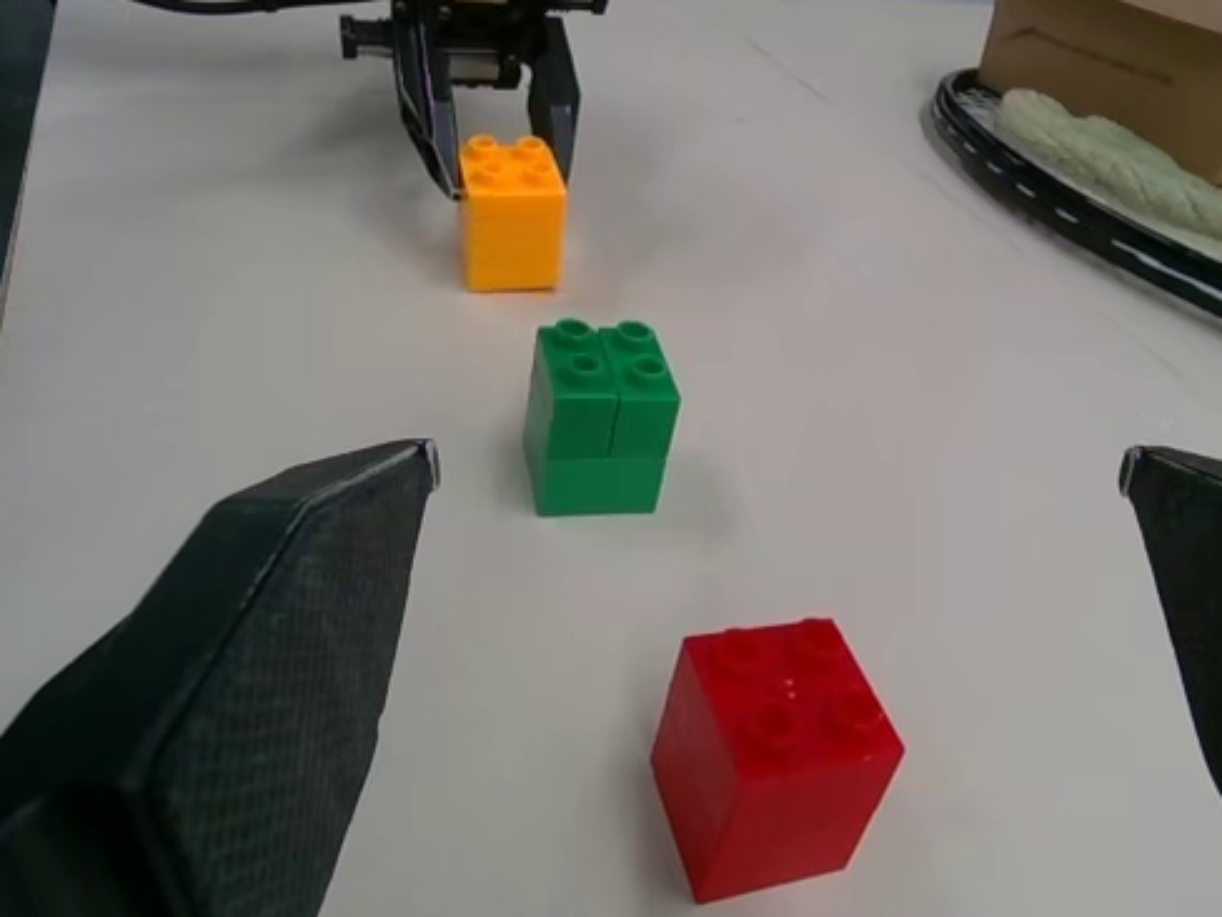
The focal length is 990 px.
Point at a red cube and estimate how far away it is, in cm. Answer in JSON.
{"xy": [780, 752], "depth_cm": 15.9}
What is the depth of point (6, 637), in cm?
18.7
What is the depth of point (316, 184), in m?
0.36
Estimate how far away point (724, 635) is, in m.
0.18
